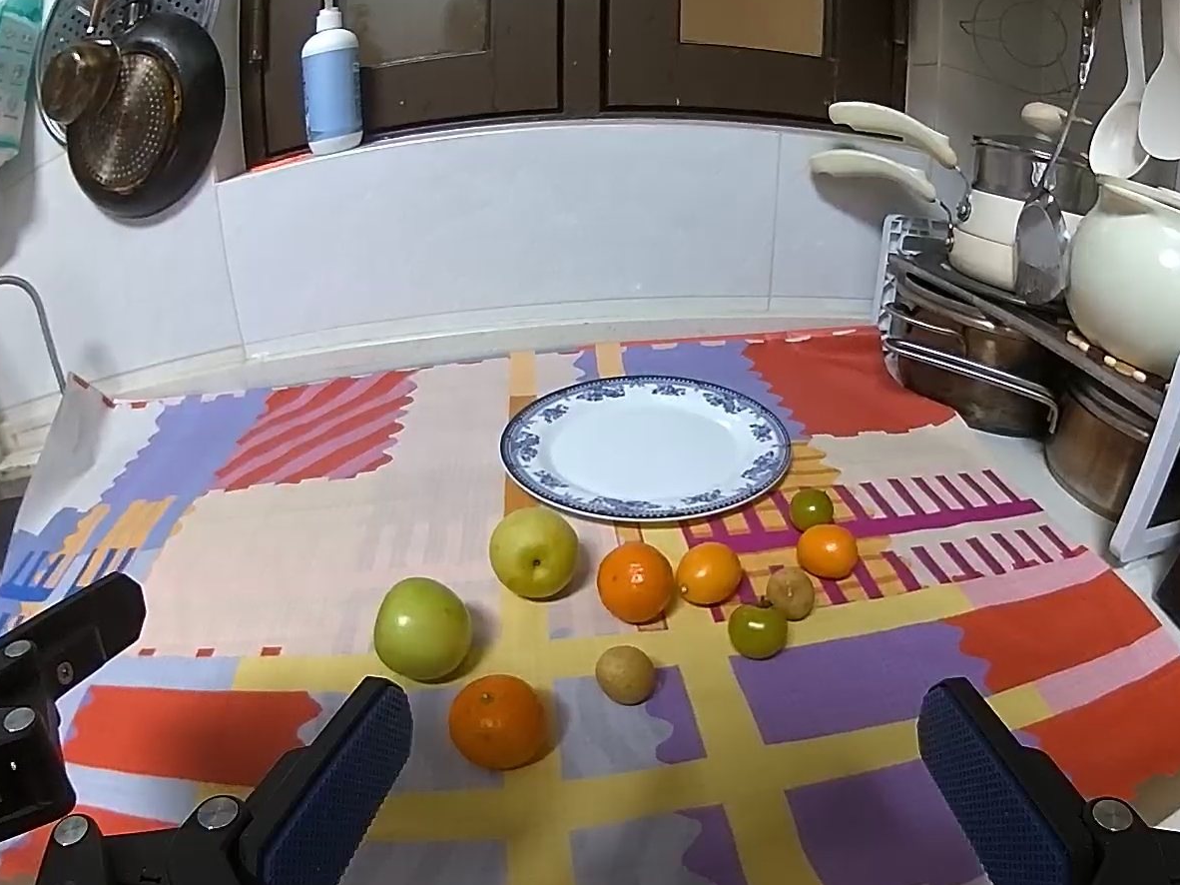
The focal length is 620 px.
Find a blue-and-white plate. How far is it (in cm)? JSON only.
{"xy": [632, 448], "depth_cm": 47.2}
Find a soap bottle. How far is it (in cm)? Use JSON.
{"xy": [332, 106], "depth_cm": 44.6}
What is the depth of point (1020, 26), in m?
0.42
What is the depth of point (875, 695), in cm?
27.8
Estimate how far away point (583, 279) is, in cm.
59.9
